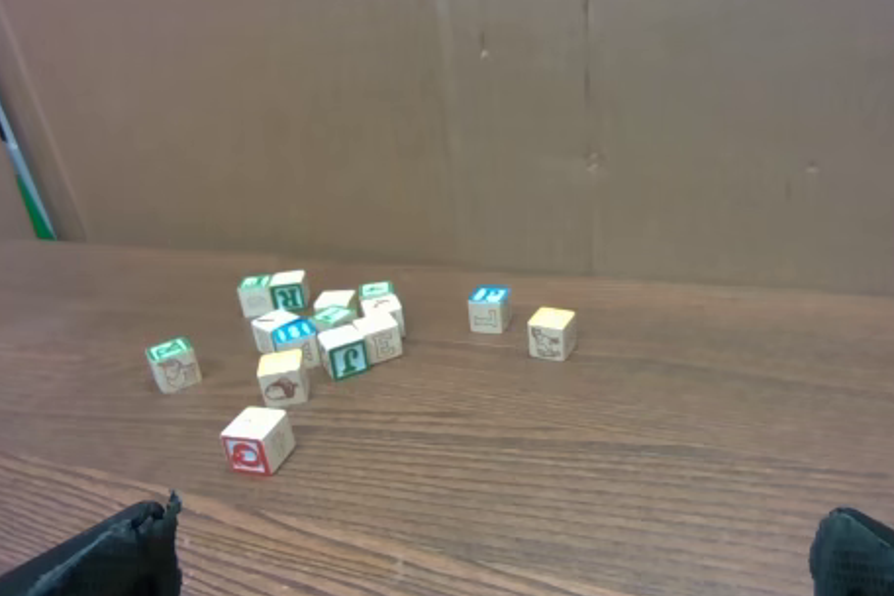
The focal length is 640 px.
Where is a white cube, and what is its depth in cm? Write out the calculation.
Position in the image: (551, 324)
Endpoints: (551, 308), (551, 359)
Size in the image = 359 − 308 = 51 px
True size ≈ 4.0 cm
Depth = focal length × true size / size in the image = 640 × 4.0 / 51 = 50.2 cm
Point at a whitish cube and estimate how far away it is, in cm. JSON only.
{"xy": [487, 300], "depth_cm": 53.8}
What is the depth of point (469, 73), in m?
0.61
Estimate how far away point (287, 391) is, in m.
0.47
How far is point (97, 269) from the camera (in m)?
0.78
